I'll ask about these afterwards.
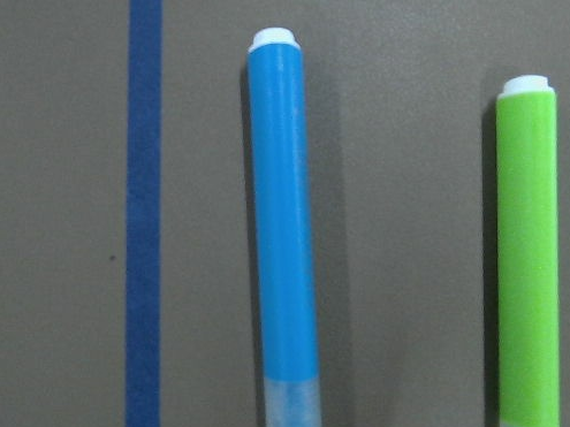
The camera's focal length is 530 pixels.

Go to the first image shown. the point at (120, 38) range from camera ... 15.8 cm
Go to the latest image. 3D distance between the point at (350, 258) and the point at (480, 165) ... 4.8 cm
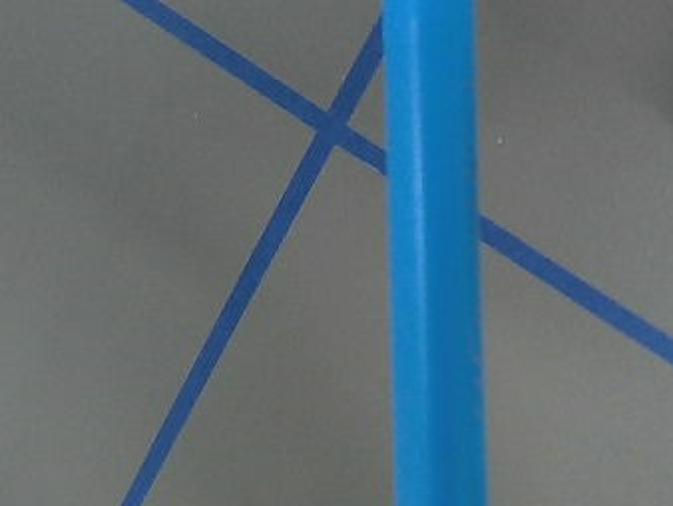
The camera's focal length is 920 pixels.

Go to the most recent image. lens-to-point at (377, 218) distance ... 40.6 cm
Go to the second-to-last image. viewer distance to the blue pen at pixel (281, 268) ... 14.4 cm
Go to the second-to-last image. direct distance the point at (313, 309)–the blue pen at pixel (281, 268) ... 1.5 cm
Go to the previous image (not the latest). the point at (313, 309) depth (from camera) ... 14.7 cm
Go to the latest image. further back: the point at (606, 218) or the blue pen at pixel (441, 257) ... The point at (606, 218)
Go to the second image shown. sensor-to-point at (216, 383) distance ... 46.4 cm
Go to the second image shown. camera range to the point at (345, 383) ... 43.6 cm
